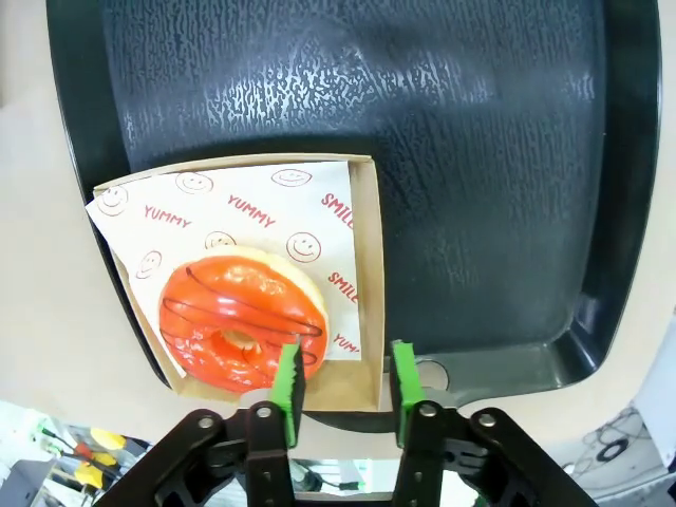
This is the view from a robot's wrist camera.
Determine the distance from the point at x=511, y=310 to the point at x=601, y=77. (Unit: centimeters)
13.9
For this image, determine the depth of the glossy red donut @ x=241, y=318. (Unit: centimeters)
18.0
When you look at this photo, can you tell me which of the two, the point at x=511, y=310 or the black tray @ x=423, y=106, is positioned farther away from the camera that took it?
point at x=511, y=310
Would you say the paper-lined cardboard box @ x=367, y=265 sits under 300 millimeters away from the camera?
yes
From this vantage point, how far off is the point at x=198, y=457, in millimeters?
86
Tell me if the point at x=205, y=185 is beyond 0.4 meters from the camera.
no
